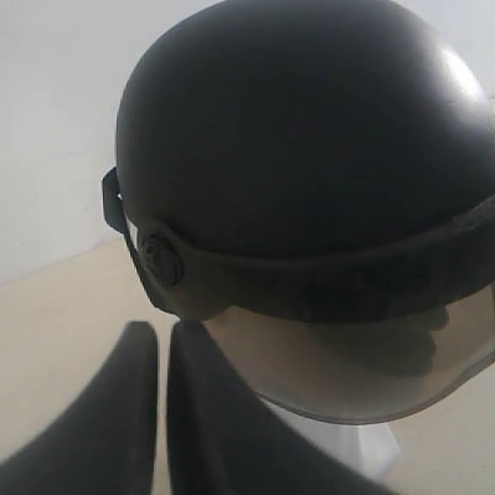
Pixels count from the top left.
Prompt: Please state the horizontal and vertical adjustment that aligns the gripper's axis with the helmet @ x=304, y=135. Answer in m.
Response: right by 0.052, up by 0.024

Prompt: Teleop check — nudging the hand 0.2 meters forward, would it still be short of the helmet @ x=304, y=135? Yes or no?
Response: No.

